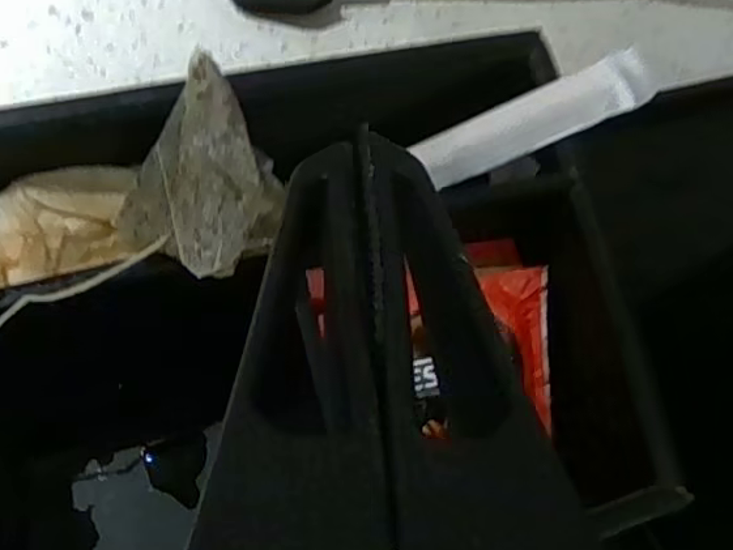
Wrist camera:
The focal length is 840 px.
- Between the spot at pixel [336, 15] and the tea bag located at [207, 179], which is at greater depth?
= spot at pixel [336, 15]
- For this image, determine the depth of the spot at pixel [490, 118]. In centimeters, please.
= 21.6
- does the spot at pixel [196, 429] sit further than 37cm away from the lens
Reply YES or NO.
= NO
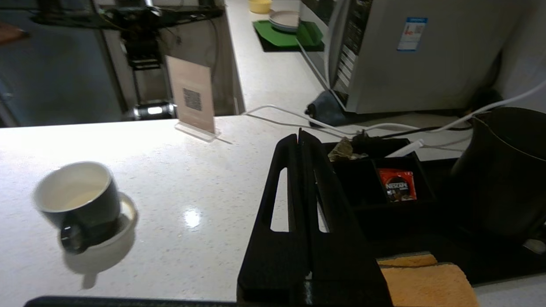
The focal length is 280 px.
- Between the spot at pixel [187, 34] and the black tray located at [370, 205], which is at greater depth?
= spot at pixel [187, 34]
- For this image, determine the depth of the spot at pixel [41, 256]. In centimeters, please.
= 39.5
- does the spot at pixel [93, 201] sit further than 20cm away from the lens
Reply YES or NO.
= YES
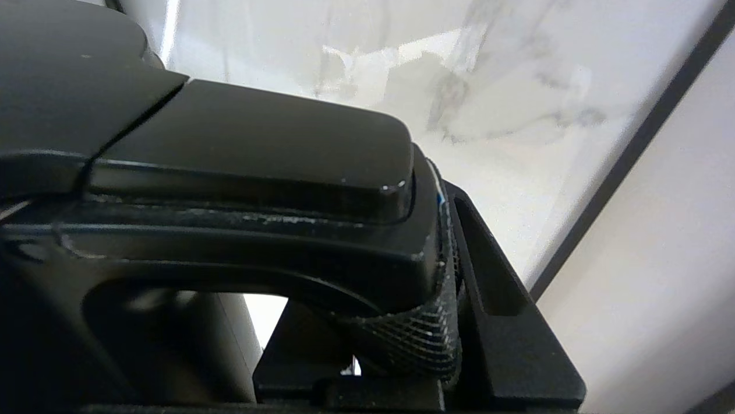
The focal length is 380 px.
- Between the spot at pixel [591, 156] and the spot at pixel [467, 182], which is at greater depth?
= spot at pixel [467, 182]
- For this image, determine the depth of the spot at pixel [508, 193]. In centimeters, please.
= 31.6
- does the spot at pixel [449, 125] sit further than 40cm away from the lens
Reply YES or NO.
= NO
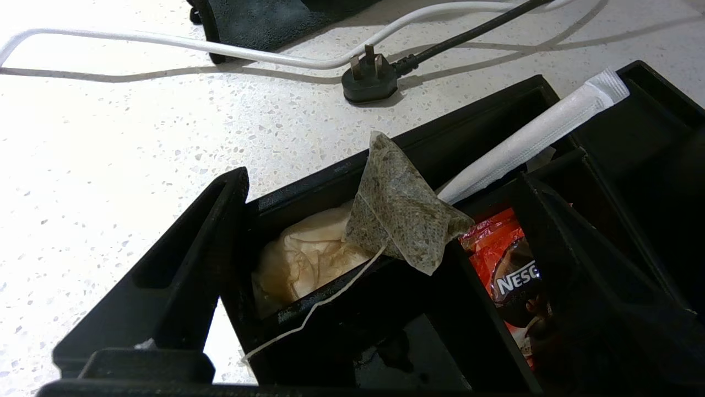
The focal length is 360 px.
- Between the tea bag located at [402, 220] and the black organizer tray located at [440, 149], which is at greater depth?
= black organizer tray
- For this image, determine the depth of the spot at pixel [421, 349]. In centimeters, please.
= 18.2
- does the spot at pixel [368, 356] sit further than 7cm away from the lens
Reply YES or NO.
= YES
